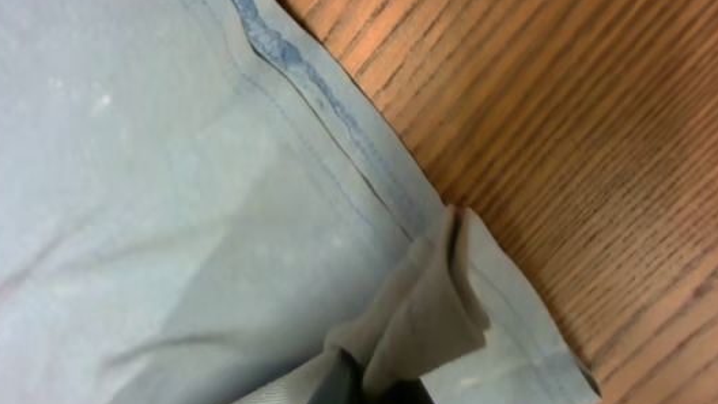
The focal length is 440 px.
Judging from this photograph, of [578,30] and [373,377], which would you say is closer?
[373,377]

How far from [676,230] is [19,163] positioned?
26.1cm

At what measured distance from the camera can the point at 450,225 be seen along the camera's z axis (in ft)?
0.520

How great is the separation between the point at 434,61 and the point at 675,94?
76 mm

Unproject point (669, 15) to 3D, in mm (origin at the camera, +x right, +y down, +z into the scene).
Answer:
(94, -56, 131)

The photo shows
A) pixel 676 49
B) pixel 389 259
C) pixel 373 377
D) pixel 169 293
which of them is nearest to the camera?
pixel 373 377

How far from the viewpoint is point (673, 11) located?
0.427 ft

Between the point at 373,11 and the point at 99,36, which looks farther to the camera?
the point at 99,36

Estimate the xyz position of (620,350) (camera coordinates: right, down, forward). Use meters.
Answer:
(0.098, 0.056, 0.161)

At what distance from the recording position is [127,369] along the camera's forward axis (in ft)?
0.697

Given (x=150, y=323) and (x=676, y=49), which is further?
(x=150, y=323)

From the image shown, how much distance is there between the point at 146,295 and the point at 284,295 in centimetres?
6.7

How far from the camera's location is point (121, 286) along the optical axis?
0.201m

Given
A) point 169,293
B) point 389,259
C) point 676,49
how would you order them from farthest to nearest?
1. point 169,293
2. point 389,259
3. point 676,49

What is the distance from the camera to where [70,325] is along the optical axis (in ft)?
0.698

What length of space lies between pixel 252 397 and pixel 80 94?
148 millimetres

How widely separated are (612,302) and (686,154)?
0.186 ft

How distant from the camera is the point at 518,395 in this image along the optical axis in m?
0.173

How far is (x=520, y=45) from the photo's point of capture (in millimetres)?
141

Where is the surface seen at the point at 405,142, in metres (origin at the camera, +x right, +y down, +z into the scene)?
(0.017, -0.021, 0.157)

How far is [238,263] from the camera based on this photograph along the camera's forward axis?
7.27 inches

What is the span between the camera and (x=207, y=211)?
181mm

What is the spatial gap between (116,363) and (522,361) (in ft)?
0.612
